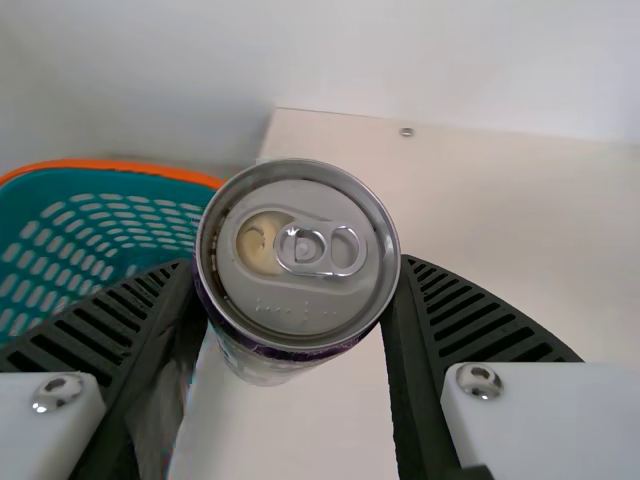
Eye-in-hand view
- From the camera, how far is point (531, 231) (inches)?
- Looks like 16 inches.
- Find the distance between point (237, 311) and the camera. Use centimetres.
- Its depth is about 10 centimetres.
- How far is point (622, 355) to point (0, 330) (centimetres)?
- approx 61 centimetres
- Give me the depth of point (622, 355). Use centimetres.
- Point (622, 355) sits about 35 centimetres away.
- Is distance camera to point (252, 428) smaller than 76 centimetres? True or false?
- True
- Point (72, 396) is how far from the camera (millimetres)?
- About 66 millimetres from the camera.
